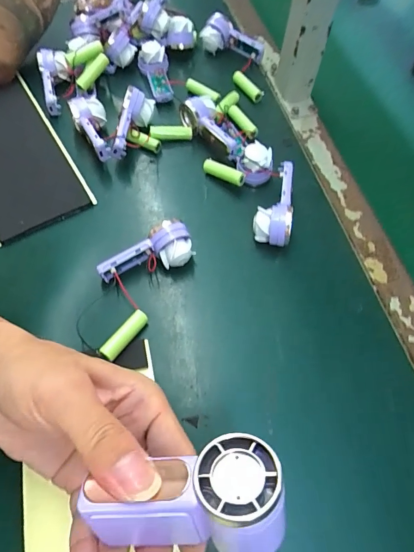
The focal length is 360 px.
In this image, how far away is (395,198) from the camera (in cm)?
64.7

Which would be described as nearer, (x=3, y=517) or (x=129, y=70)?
(x=3, y=517)

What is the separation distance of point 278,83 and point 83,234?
33.4 centimetres

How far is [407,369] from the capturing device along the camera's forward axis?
1.062ft

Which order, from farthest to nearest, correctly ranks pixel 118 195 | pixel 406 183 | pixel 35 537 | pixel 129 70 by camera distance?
pixel 406 183
pixel 129 70
pixel 118 195
pixel 35 537

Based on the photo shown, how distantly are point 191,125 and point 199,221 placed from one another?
13.4cm

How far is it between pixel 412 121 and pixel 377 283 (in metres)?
0.399

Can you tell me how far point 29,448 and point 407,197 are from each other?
2.194ft

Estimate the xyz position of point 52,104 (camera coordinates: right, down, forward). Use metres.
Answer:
(-0.189, -0.210, 0.445)

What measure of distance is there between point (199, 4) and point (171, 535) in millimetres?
727

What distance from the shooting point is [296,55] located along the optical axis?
0.428 meters

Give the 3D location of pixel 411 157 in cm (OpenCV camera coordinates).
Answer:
(35.0, -20.3, 62.0)

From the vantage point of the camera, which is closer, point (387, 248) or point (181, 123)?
point (387, 248)

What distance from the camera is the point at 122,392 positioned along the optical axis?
206mm

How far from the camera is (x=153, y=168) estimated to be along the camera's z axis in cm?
42.0

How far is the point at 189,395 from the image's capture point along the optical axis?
1.004ft

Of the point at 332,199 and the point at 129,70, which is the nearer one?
the point at 332,199

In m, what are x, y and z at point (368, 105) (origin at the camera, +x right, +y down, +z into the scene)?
(0.282, -0.299, 0.634)

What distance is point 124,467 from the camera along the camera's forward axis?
161mm

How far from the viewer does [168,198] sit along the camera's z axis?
40.6 centimetres

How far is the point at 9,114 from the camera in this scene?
47.6 centimetres

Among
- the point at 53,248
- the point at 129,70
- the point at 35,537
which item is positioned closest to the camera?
the point at 35,537

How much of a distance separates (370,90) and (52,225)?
1.900ft
